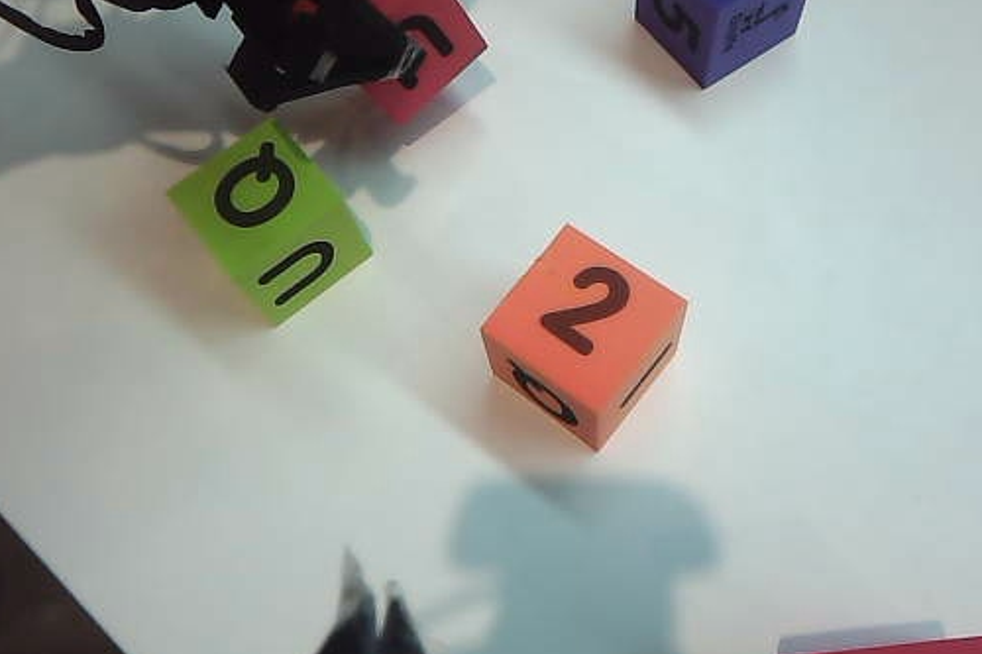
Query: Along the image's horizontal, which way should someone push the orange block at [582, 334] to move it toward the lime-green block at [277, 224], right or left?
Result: left
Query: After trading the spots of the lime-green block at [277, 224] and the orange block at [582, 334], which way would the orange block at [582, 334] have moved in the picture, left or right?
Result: left
